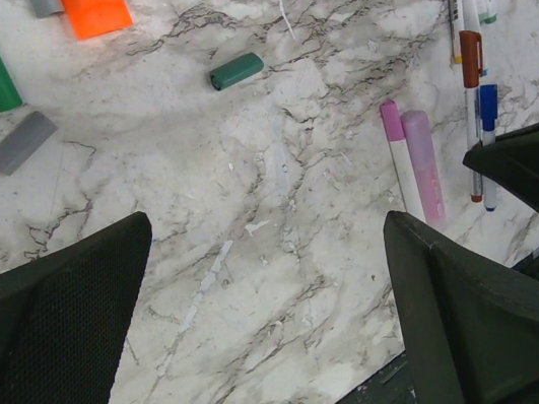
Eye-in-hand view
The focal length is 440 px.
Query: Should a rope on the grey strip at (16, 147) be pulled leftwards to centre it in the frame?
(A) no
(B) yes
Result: A
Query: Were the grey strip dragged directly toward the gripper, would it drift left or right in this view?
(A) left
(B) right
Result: B
